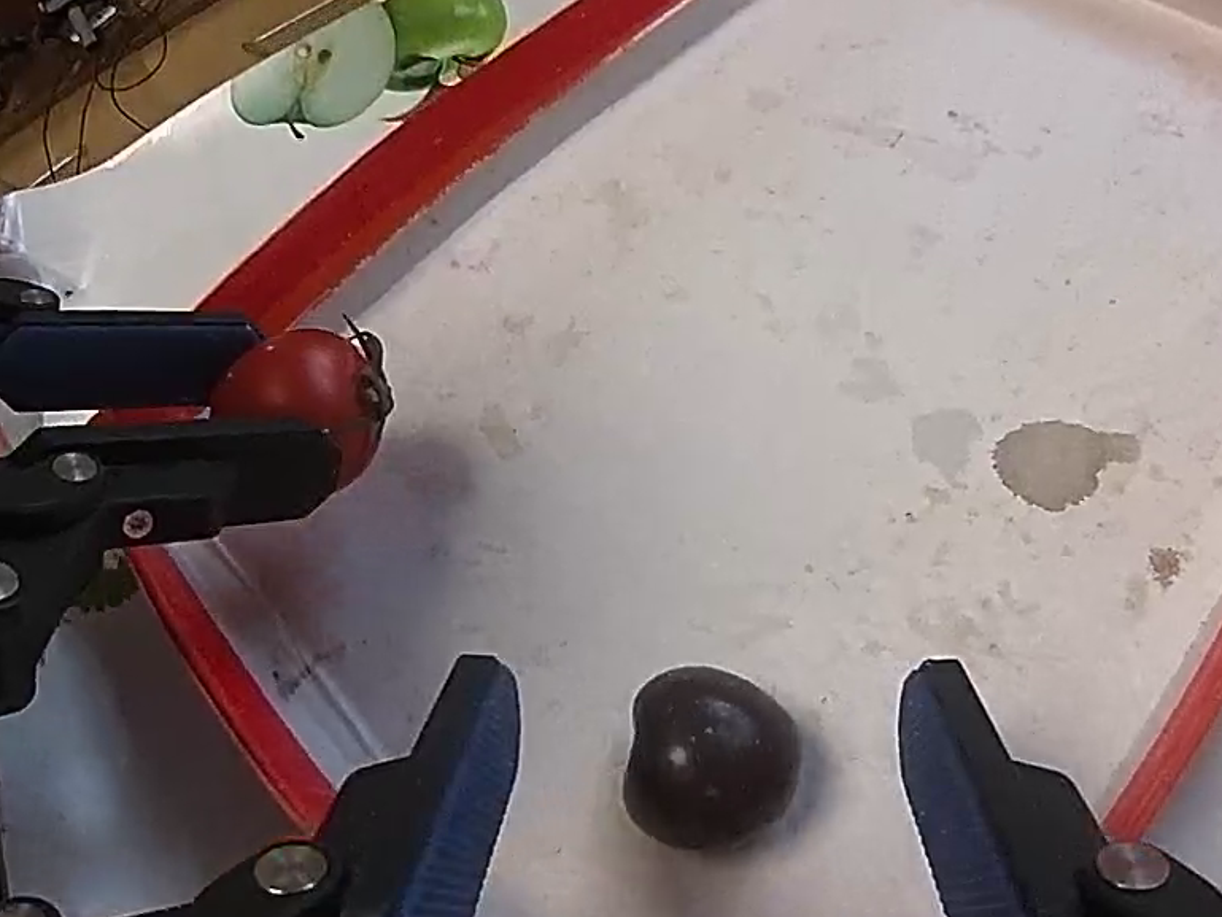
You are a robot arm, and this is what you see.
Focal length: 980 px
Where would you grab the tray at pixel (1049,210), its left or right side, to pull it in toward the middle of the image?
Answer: left
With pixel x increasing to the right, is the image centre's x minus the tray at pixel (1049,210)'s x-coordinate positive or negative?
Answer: negative
